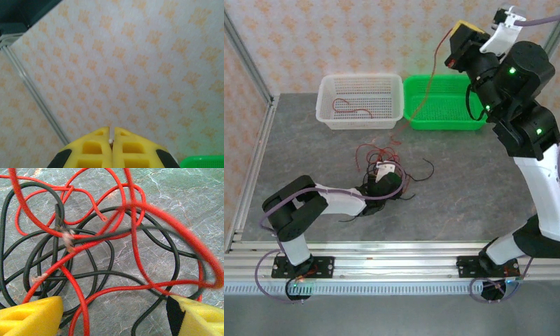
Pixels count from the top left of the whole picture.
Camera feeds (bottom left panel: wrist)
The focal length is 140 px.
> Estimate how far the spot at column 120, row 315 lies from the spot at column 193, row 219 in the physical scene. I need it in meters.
0.133 m
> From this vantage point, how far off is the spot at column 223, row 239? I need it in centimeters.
14.6 cm
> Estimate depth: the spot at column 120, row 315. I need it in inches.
4.6 in
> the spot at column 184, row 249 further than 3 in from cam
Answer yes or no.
Yes
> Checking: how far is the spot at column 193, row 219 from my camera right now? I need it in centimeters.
15.7 cm
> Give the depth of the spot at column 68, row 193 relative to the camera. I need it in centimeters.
16.5 cm
